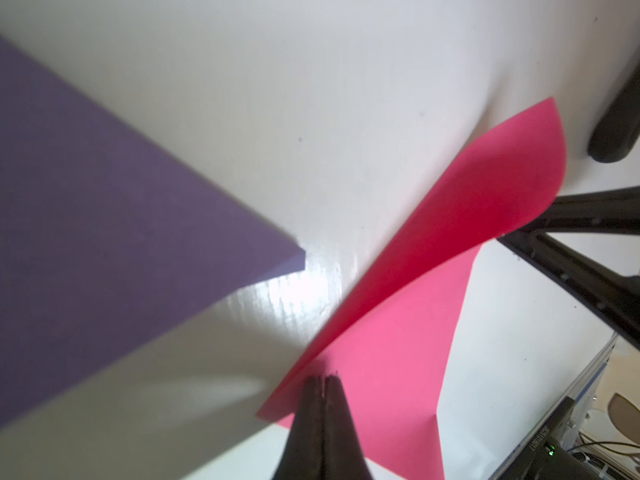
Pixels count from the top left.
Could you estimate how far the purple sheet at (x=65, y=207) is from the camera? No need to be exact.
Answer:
The camera is 0.05 m from the purple sheet at (x=65, y=207).
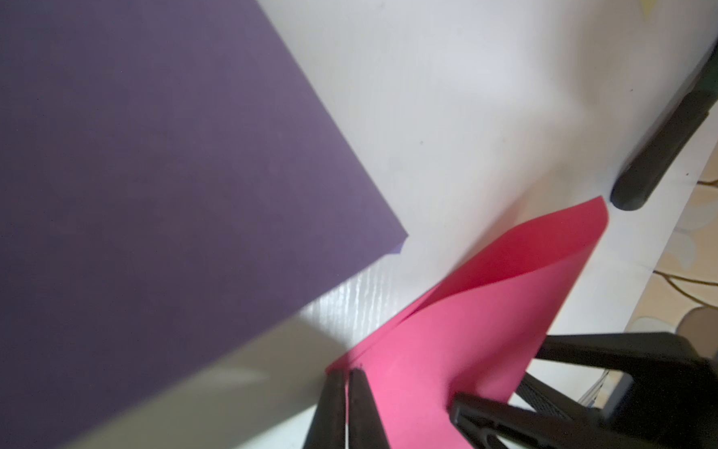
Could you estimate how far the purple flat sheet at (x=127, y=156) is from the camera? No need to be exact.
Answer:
The camera is 0.05 m from the purple flat sheet at (x=127, y=156).
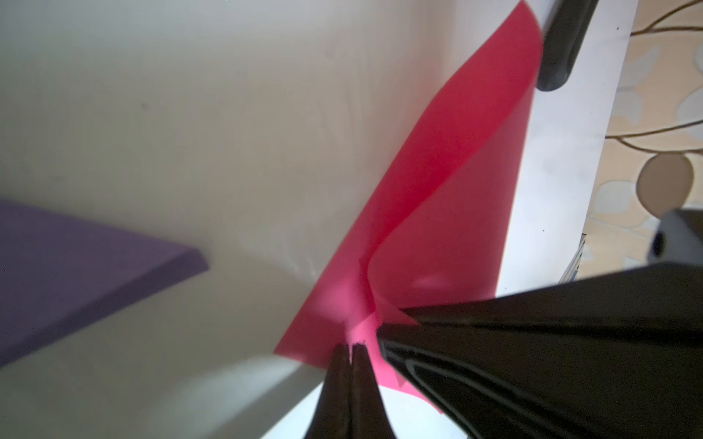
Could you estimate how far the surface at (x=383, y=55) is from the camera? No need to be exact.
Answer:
The camera is 0.08 m from the surface at (x=383, y=55).
